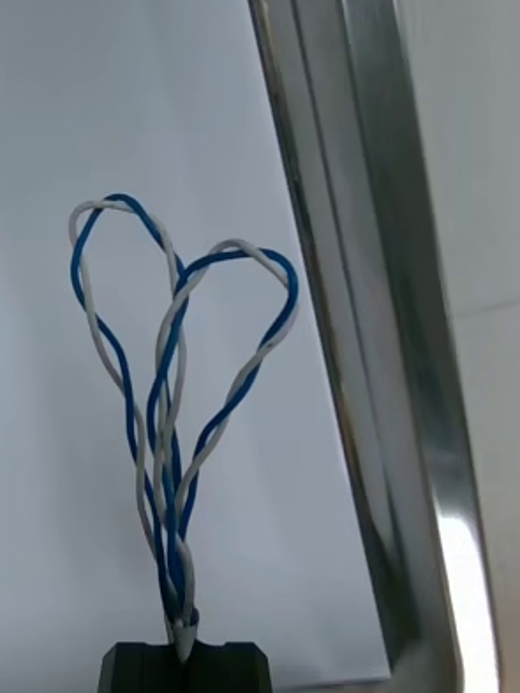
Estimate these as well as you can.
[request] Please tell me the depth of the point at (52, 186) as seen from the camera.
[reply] 6.5 in.
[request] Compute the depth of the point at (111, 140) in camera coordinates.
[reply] 6.5 in.
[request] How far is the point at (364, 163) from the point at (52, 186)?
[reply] 2.9 in.
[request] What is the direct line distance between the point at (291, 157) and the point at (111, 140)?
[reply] 1.7 in.
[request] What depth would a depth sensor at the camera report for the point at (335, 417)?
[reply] 7.4 in.
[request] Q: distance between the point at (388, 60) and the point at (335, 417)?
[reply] 3.6 in.
